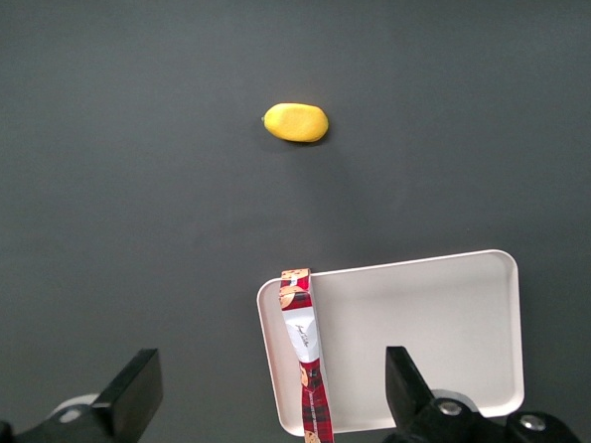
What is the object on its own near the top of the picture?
It is a yellow lemon, or something that looks like one.
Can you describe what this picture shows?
A yellow lemon lies on a dark grey surface, with a long red and white patterned package resting on an off-white tray below it and two black gripper fingers at the bottom edge.
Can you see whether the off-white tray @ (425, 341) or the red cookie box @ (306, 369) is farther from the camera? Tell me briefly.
The off-white tray, I'd say.
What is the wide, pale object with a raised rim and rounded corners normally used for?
Holding or carrying things, such as food.
